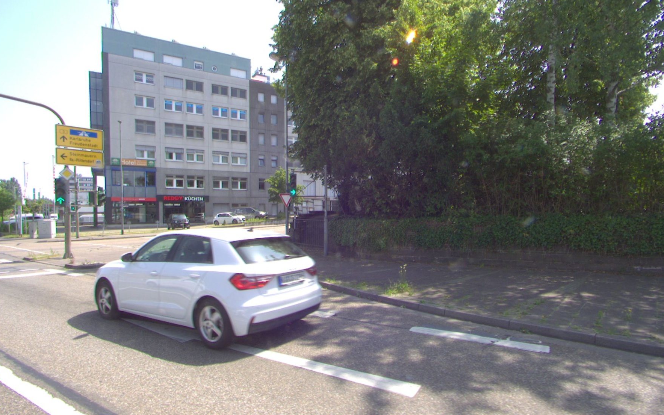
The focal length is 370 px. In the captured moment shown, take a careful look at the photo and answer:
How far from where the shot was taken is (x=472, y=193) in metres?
11.3

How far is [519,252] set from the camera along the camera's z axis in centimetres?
1000

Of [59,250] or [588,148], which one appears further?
[59,250]

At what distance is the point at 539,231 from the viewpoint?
9.66 m

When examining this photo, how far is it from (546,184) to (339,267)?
605cm

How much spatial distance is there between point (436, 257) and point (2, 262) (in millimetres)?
16198

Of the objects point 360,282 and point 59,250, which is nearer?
point 360,282

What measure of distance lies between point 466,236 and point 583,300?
4349 millimetres

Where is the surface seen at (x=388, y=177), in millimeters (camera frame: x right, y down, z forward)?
(1836, -922, 12041)

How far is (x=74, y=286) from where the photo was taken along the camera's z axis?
8.82m

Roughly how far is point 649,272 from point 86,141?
2021 centimetres

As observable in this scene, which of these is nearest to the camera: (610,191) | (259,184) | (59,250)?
(610,191)

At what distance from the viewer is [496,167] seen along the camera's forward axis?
1048 centimetres

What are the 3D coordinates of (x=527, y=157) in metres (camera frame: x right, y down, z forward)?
(5.08, -1.24, 9.71)

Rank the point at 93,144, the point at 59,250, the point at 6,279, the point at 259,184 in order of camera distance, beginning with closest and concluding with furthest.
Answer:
the point at 6,279, the point at 93,144, the point at 59,250, the point at 259,184

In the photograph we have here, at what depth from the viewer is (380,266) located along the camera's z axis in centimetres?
1120

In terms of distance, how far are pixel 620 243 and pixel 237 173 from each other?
4831 centimetres

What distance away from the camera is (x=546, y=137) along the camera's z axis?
10.1 meters

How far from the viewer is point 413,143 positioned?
35.0ft

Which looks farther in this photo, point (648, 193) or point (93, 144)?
point (93, 144)

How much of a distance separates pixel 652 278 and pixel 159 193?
160 feet

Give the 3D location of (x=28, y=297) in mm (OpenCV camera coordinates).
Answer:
(-6250, 1784, 7442)

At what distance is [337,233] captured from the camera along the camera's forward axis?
14.8 metres
